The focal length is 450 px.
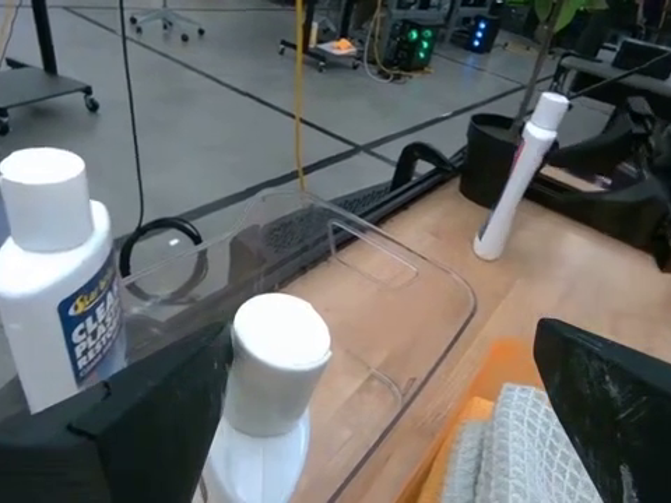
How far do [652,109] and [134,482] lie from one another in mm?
497

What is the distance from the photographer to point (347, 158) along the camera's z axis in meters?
2.77

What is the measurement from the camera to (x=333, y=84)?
3.92m

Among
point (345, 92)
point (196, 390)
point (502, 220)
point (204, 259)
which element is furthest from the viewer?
point (345, 92)

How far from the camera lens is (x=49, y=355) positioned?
17.1 cm

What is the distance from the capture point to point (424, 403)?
33.5 cm

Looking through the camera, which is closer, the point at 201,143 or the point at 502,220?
the point at 502,220

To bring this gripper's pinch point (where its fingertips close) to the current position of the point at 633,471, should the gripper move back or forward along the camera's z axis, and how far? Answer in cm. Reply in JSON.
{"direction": "back", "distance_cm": 3.4}

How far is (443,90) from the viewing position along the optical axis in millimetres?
4447

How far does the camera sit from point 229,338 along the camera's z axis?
0.11 m

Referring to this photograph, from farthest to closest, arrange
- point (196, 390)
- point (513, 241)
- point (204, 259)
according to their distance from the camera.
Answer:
point (513, 241)
point (204, 259)
point (196, 390)

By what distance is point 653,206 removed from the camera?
36.1 cm

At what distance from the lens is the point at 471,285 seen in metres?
0.47

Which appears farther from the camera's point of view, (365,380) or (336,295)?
(336,295)

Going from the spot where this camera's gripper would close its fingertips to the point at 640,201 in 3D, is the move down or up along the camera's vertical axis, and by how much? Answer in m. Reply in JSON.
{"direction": "up", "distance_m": 0.061}

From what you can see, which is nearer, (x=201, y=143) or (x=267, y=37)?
(x=201, y=143)

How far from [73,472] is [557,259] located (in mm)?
573

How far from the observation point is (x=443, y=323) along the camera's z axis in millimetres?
410

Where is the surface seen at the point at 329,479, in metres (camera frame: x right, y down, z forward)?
(-0.004, 0.140, 0.275)

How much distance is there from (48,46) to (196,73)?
3.630 feet

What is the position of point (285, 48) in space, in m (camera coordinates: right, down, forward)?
(-0.502, -2.061, 4.605)

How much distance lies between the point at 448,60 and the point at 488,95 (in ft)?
3.41

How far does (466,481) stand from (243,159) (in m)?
2.46

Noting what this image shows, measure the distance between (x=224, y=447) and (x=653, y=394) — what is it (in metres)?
0.10

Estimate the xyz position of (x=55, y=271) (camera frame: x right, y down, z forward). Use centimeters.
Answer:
(-9.9, 0.7, 16.0)

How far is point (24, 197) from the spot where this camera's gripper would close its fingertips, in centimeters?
12.7

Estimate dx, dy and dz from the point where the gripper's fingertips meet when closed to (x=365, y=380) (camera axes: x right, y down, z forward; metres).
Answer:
(0.012, 0.078, 0.233)
